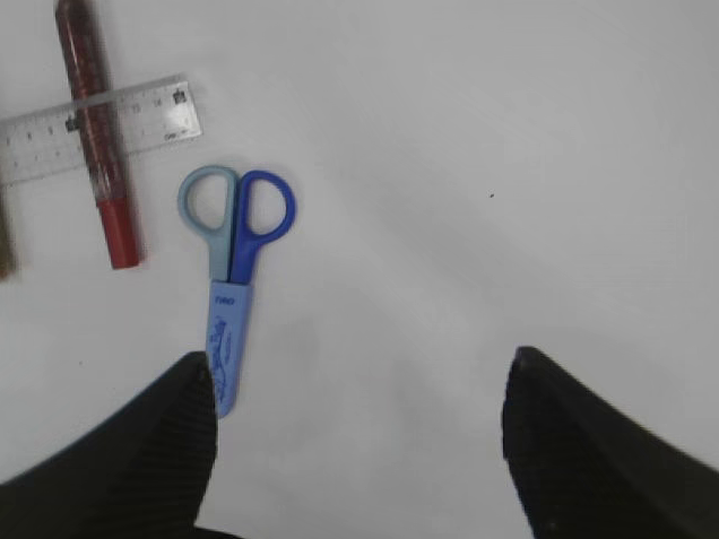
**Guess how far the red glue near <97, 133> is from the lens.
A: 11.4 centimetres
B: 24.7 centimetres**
B: 24.7 centimetres

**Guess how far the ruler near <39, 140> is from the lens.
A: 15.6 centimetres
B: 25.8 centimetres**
B: 25.8 centimetres

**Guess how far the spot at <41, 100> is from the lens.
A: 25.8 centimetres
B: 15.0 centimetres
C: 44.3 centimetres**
A: 25.8 centimetres

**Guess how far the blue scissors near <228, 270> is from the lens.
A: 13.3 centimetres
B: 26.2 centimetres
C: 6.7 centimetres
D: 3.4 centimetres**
B: 26.2 centimetres

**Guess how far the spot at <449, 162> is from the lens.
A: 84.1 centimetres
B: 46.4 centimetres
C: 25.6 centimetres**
C: 25.6 centimetres

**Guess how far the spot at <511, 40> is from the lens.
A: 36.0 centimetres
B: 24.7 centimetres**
B: 24.7 centimetres

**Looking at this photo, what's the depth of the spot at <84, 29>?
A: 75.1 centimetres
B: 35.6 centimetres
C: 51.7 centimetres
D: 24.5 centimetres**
D: 24.5 centimetres

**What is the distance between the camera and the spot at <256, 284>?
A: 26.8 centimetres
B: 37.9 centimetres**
A: 26.8 centimetres

